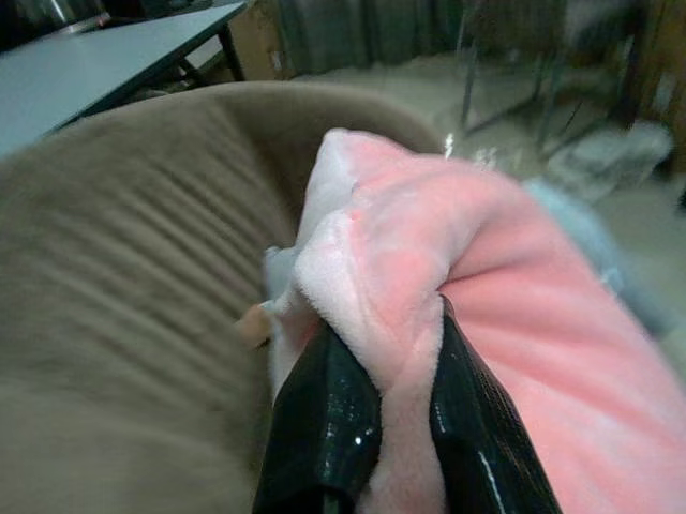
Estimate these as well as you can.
nearest to cam (the pink pillow at x=516, y=280|the point at x=373, y=212):
point at x=373, y=212
farther item, the point at x=358, y=367 vs the point at x=221, y=213:
point at x=221, y=213
Euclidean the point at x=358, y=367–the pink pillow at x=516, y=280 (cm):
7.2
the point at x=121, y=218 distance from viewpoint (cm):
47.8
